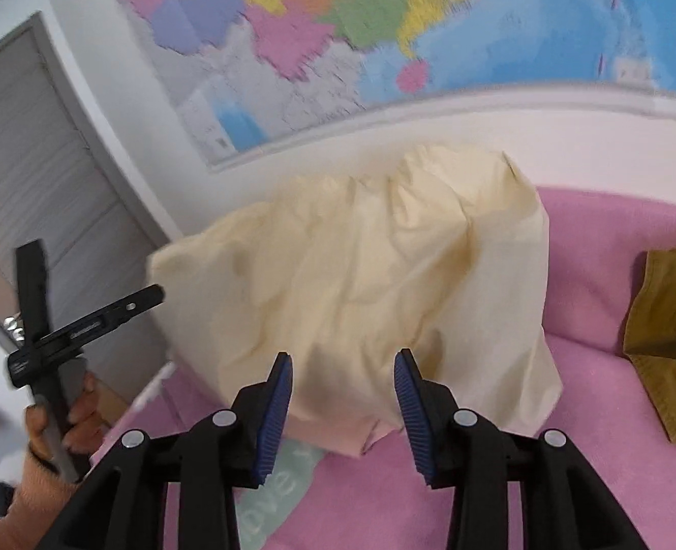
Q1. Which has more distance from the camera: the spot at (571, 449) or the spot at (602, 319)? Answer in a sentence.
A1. Between the spot at (602, 319) and the spot at (571, 449), the object deeper in the scene is the spot at (602, 319).

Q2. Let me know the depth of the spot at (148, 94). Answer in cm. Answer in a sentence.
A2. The spot at (148, 94) lies at roughly 51.2 centimetres from the camera.

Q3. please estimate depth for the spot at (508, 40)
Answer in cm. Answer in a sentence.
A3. The camera sees the spot at (508, 40) at a depth of 16.3 centimetres.

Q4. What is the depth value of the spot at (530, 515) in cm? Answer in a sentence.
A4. In this image, the depth of the spot at (530, 515) is roughly 4.9 centimetres.

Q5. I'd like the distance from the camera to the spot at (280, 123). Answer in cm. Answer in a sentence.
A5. The range from the camera to the spot at (280, 123) is 35.1 centimetres.

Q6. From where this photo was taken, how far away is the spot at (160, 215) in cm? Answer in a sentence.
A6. From where the picture was taken, the spot at (160, 215) is about 105.9 centimetres away.

